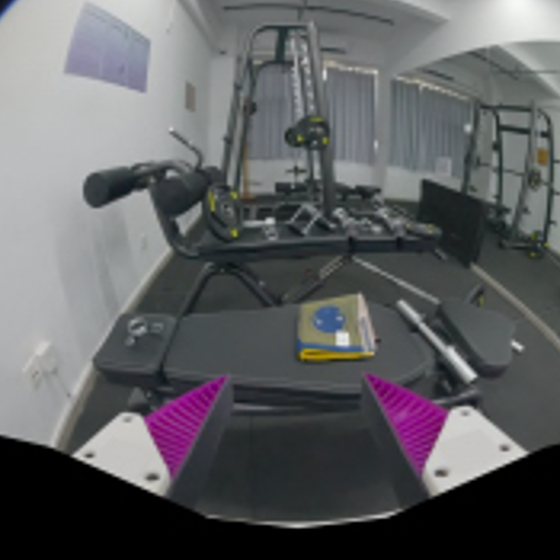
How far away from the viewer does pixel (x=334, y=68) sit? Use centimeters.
382.5 centimeters
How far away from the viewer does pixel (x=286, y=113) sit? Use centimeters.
422.5 centimeters
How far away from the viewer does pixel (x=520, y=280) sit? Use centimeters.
211.4 centimeters
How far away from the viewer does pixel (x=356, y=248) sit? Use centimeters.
123.6 centimeters
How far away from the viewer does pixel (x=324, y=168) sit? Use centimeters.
241.1 centimeters
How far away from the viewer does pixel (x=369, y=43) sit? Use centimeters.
321.8 centimeters
